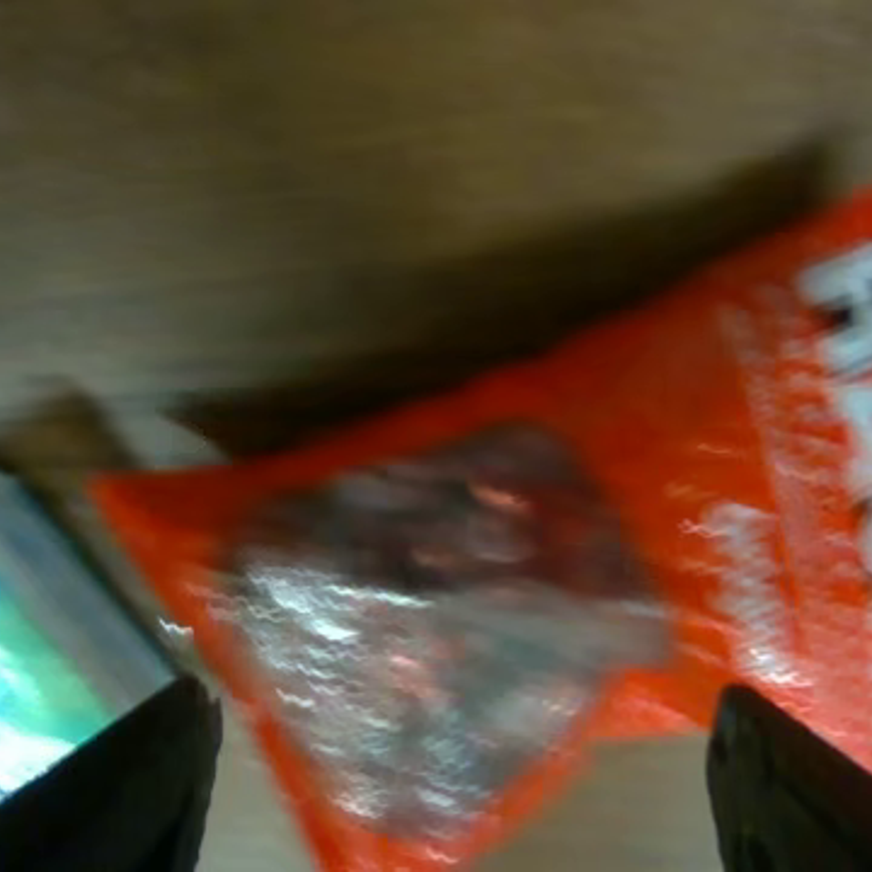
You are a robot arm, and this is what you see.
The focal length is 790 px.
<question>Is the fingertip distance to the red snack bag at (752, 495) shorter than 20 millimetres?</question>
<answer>no</answer>
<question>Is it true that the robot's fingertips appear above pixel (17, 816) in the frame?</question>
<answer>yes</answer>
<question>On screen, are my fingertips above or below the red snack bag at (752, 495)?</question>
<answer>below</answer>
